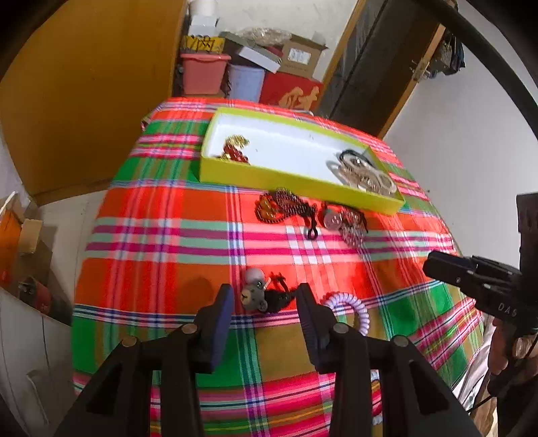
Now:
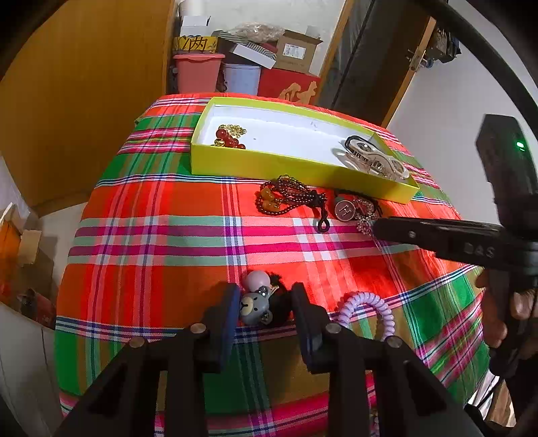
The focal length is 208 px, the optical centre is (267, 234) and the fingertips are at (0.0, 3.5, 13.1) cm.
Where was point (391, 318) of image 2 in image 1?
[367, 316]
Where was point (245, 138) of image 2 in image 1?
[248, 150]
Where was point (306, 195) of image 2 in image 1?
[299, 206]
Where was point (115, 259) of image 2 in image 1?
[132, 255]
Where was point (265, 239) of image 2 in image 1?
[262, 243]
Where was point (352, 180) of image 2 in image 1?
[342, 194]
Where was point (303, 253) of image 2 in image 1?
[293, 257]
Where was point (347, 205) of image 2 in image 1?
[335, 217]
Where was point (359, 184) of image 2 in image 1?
[348, 197]
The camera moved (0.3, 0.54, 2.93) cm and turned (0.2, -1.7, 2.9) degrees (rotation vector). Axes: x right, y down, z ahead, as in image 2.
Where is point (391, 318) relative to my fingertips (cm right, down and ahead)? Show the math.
Match in image 1: (367, 316)
Lens distortion: too large to triangulate
Estimated depth ≈ 13.0 cm
Right of the camera ≈ 9.7 cm
Down from the camera ≈ 6.5 cm
Offset = (right, down, depth) - fingertips = (9.7, 6.5, 13.0) - (0.0, 3.5, 13.1) = (9.7, 3.0, -0.1) cm
Is that point where the fingertips would close? no
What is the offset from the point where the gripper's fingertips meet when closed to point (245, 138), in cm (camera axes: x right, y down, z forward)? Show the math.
Match in image 1: (248, 150)
Lens distortion: too large to triangulate
Estimated depth ≈ 23.7 cm
Right of the camera ≈ -2.7 cm
Down from the camera ≈ -11.9 cm
Offset = (right, down, depth) - fingertips = (-2.7, -11.9, 23.7) - (0.0, 3.5, 13.1) = (-2.7, -15.4, 10.6) cm
Is that point where the fingertips would close? no
